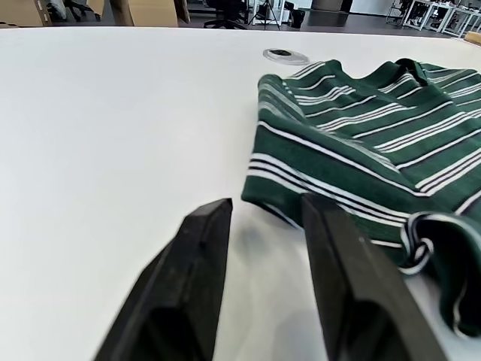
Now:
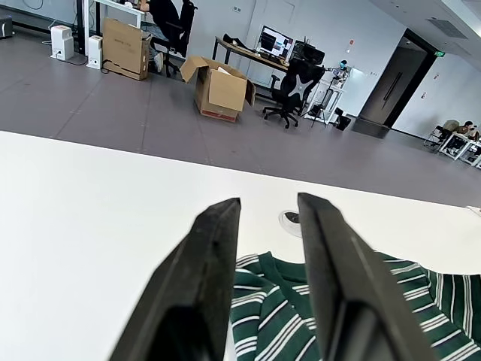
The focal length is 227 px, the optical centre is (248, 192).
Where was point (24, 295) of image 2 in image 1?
out of view
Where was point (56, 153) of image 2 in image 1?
out of view
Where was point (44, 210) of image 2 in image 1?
out of view
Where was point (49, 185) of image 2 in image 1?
out of view
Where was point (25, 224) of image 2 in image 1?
out of view
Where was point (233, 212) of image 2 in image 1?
on the gripper
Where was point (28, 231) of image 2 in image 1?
out of view
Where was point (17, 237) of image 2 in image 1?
out of view
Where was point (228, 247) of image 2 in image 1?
on the gripper
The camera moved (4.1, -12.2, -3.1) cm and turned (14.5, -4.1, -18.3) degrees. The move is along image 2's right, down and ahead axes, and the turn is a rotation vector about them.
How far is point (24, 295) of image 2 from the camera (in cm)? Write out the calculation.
Same point in image 1: out of view, so can't triangulate
Depth ≈ 18.1 cm
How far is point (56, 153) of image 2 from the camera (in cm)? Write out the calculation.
Same point in image 1: out of view, so can't triangulate
Depth ≈ 33.1 cm
